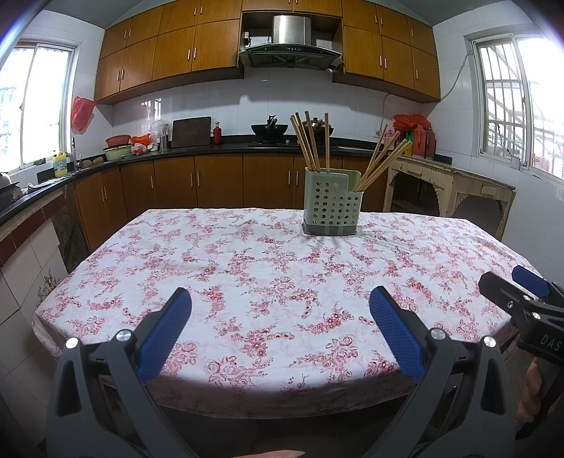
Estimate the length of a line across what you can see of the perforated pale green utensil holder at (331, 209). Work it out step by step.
Real size ≈ 13.2 cm
Opposite edges: (304, 200), (361, 204)
Apparent size = √((361 − 304)² + (204 − 200)²) = 57 px
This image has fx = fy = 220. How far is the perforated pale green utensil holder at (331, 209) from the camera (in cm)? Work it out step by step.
Distance = focal length × real size / apparent size = 220 × 13.2 / 57 = 50.9 cm
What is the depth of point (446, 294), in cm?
29.1
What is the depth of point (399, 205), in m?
1.424
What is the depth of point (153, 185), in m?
1.585
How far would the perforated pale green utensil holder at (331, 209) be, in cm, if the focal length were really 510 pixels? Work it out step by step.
Distance = focal length × real size / apparent size = 510 × 13.2 / 57 = 118.1 cm
